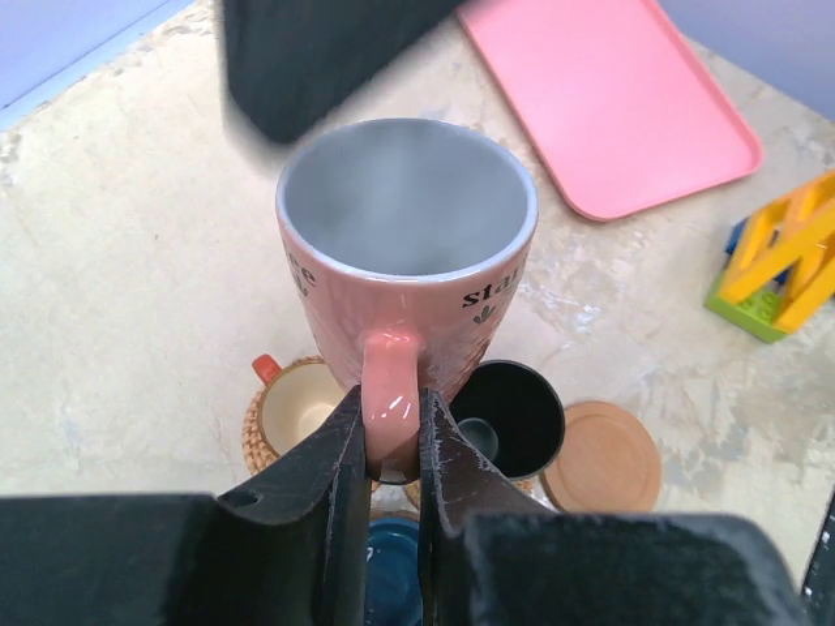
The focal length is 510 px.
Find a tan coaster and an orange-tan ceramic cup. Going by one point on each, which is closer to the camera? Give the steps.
Tan coaster: pixel (604, 470), depth ≈ 36.1 cm
Orange-tan ceramic cup: pixel (407, 215), depth ≈ 16.8 cm
Depths: 16.8 < 36.1
Closer: orange-tan ceramic cup
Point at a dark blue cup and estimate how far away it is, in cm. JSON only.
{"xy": [393, 586], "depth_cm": 31.2}
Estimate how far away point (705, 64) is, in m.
0.540
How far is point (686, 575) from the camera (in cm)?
3.1
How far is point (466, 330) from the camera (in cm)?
12.8
